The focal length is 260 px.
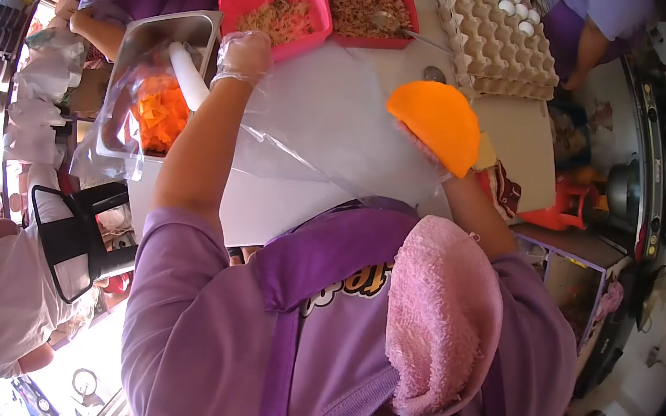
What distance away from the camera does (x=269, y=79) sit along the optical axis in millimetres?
474

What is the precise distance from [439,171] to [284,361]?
390 millimetres

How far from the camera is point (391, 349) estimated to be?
120mm

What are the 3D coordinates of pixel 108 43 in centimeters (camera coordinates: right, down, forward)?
(-60.1, -44.8, 39.8)

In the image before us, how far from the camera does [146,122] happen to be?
37.7 cm

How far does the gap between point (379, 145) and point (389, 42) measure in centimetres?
24.1

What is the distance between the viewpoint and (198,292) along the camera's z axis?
200 millimetres

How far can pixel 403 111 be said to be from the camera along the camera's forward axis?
434mm

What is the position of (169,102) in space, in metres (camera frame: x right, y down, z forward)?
(-0.303, -0.197, 0.389)

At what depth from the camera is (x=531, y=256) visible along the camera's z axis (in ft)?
3.744

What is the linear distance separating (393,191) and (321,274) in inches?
13.50

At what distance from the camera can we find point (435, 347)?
9.8 cm

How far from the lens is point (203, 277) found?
0.709 ft

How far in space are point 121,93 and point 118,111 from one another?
0.036m

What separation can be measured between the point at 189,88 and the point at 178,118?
94mm

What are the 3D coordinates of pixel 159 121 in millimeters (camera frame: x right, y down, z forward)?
(-318, -159, 387)

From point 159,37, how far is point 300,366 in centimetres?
70.5

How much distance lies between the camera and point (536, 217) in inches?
36.42
